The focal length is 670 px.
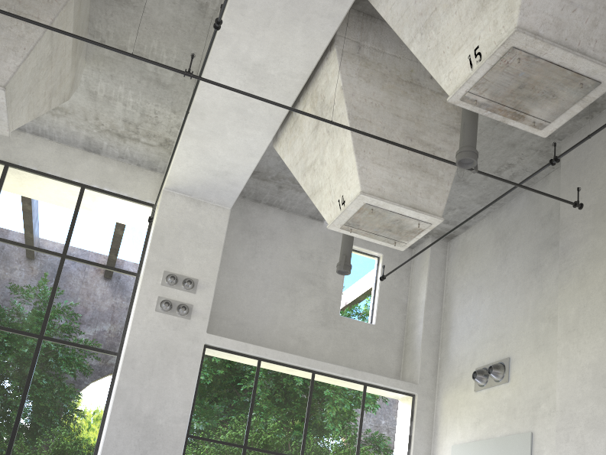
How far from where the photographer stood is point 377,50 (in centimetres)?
964

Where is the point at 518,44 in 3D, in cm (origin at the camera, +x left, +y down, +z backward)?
(-190, -159, -628)

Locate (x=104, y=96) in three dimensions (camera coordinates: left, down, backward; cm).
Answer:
(356, -231, -1235)

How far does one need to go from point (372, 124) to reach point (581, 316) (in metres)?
4.15

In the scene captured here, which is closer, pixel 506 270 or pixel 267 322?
pixel 506 270

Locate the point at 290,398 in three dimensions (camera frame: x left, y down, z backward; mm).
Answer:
(623, 8317, -32123)

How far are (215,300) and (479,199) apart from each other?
5.69 m

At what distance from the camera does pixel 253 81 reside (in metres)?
10.2

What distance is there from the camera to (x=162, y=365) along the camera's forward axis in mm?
12055

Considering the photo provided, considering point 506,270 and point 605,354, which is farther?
point 506,270

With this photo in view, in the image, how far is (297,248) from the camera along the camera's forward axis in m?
14.9

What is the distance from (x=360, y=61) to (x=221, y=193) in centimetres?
475

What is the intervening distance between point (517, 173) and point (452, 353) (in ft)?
12.4

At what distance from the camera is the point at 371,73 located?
944 centimetres

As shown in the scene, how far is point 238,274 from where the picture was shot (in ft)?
46.5

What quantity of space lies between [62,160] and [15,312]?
15.8 m

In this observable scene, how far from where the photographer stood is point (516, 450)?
10.8m

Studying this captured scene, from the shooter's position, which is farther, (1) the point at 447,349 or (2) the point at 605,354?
(1) the point at 447,349

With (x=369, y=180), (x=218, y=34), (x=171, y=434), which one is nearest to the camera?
(x=369, y=180)

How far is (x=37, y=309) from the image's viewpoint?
27365 mm

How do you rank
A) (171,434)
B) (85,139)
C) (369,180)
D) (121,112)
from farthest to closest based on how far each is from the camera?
(85,139)
(121,112)
(171,434)
(369,180)

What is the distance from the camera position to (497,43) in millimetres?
6403

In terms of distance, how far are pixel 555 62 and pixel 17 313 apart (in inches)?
1009
